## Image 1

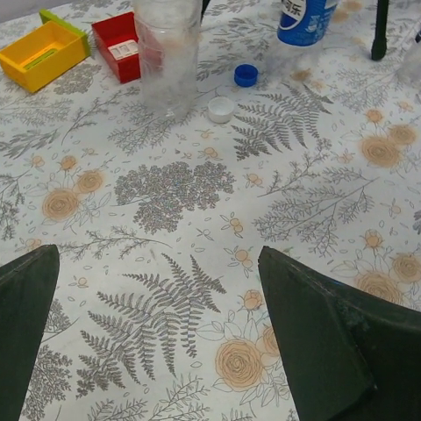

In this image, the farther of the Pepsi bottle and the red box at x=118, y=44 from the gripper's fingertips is the red box.
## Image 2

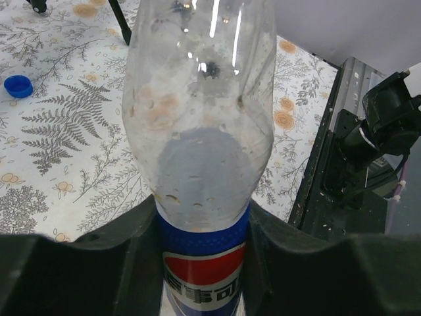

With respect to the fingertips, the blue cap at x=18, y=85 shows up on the left side of the frame.
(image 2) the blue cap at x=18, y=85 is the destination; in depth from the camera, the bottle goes farther
